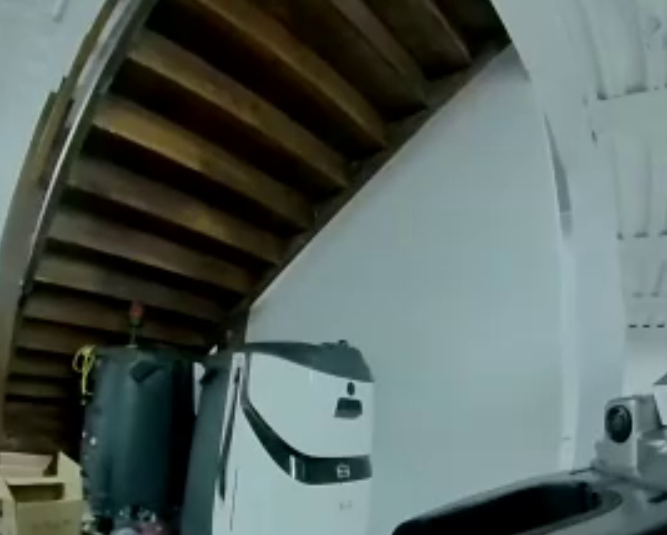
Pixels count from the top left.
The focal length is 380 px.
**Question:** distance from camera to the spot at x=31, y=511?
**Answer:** 2.8 feet

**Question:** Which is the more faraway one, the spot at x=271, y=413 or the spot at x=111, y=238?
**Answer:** The spot at x=111, y=238

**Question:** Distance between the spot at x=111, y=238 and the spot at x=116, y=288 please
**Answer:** 1.0 feet

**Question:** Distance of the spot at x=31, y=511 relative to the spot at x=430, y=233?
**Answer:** 6.3 feet

